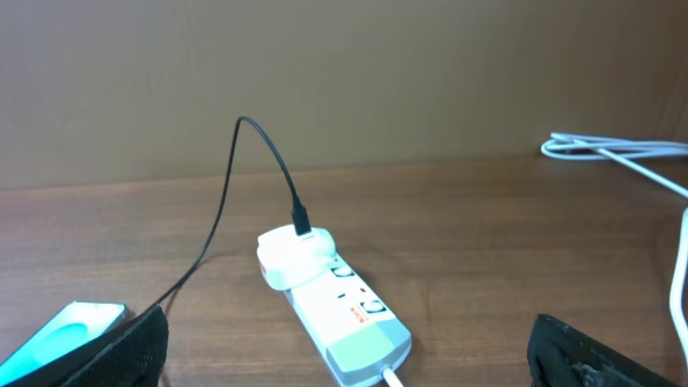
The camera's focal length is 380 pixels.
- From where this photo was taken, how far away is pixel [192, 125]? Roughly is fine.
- About 0.60 meters.
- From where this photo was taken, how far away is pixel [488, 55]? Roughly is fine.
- About 0.54 meters.
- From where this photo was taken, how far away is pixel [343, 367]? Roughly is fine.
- About 0.26 meters.
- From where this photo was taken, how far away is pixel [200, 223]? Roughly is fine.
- About 0.50 meters.
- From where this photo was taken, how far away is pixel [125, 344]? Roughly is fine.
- About 0.08 meters.
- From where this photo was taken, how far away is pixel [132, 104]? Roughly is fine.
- About 0.59 meters.
